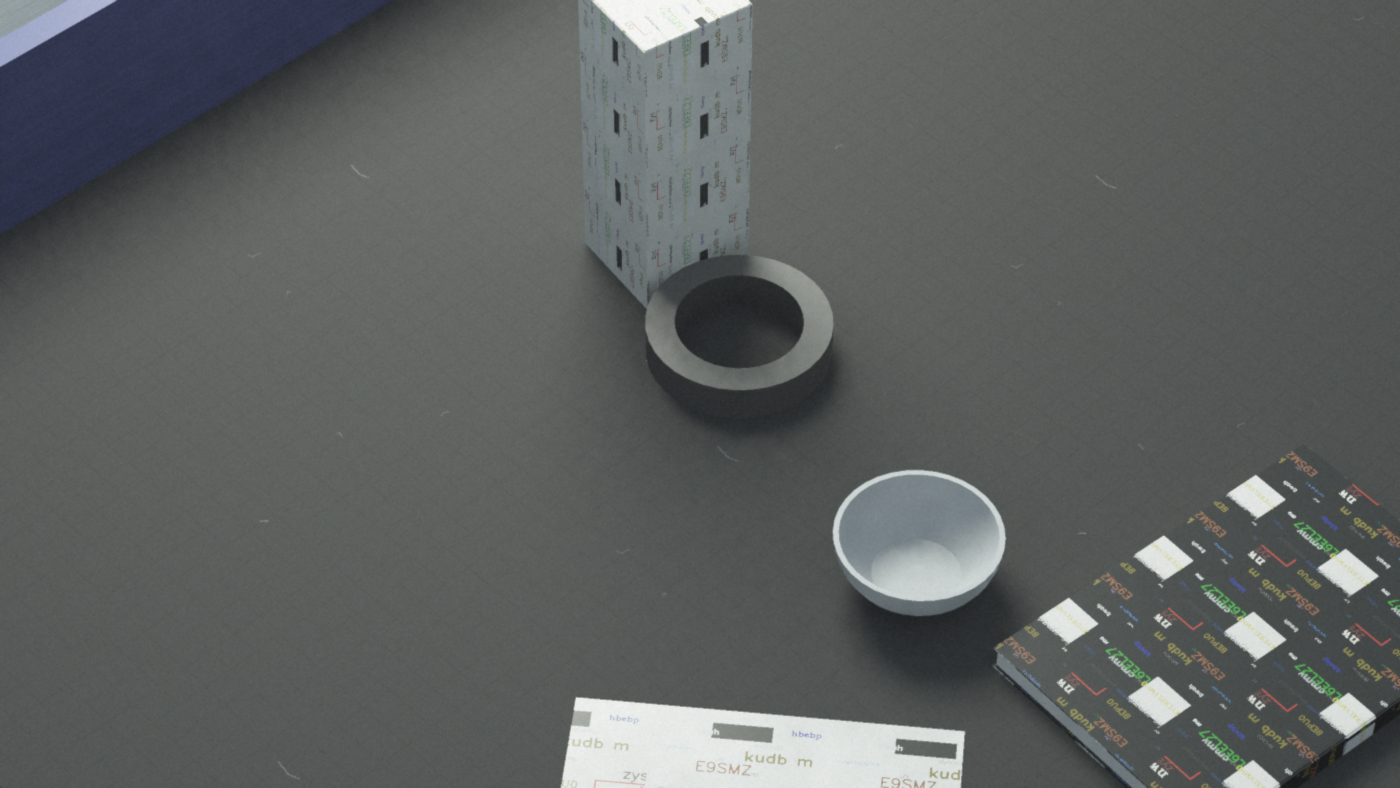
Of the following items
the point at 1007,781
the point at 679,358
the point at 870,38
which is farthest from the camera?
the point at 870,38

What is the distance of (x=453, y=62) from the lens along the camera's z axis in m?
2.288

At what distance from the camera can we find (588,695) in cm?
194.0

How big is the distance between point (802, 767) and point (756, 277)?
1.132 ft

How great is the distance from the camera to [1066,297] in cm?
214.6

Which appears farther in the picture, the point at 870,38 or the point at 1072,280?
the point at 870,38

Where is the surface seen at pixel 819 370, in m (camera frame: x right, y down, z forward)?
(0.070, -0.014, 2.087)

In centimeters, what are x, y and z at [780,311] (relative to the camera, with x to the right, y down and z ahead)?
(4.8, -4.9, 213.4)

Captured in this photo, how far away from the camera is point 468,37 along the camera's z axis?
230.5cm

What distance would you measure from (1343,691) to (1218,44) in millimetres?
539

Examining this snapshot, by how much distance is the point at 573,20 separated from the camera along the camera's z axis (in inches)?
91.18

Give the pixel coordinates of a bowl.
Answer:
(918, 541)

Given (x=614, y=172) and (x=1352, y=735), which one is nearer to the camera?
(x=1352, y=735)

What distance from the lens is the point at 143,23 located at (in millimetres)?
2169

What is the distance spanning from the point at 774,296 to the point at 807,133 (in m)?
0.158

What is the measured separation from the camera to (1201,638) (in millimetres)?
1948

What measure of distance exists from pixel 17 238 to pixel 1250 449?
2.464 feet

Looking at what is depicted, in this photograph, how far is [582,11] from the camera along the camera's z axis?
6.679ft
